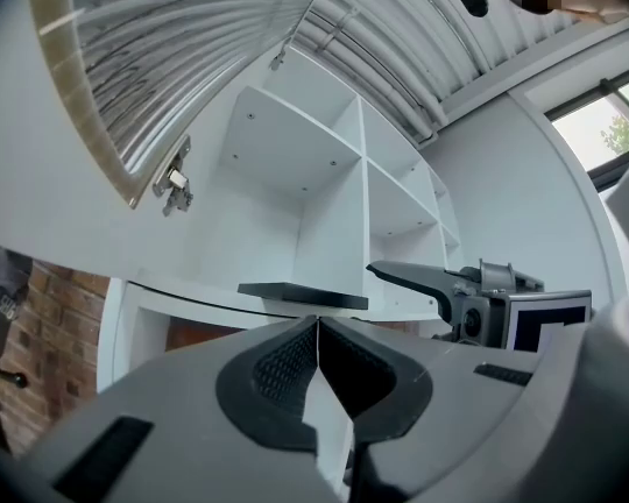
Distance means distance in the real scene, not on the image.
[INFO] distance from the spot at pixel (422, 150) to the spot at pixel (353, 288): 1765 mm
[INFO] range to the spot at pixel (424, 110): 1142 mm
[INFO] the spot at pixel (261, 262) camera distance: 434 mm
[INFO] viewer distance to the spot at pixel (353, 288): 281 mm
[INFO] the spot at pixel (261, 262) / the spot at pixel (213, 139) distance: 294 mm
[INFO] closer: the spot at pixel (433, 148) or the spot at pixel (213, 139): the spot at pixel (213, 139)
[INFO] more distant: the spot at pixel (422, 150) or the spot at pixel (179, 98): the spot at pixel (422, 150)
